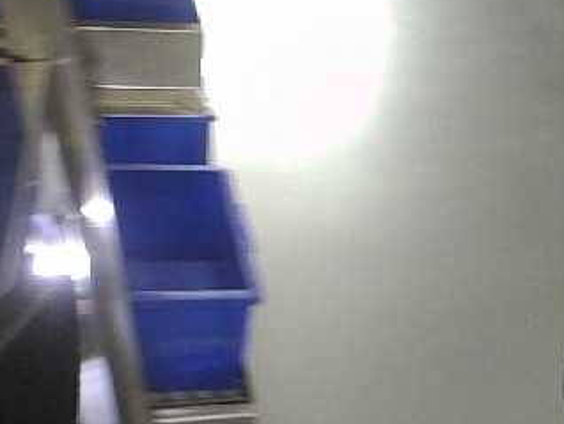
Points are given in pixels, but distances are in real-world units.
[INFO] point (316, 366)–point (359, 181) distance: 71 centimeters
[INFO] point (430, 229) distance from lens: 216 centimeters
[INFO] closer to camera (point (316, 366) vs point (0, 423)): point (0, 423)
[INFO] which nearer point (359, 181) vs point (180, 368): point (180, 368)
[INFO] distance from camera to point (389, 346): 182 centimeters
[INFO] point (75, 368) distance from viewpoint: 12 centimeters
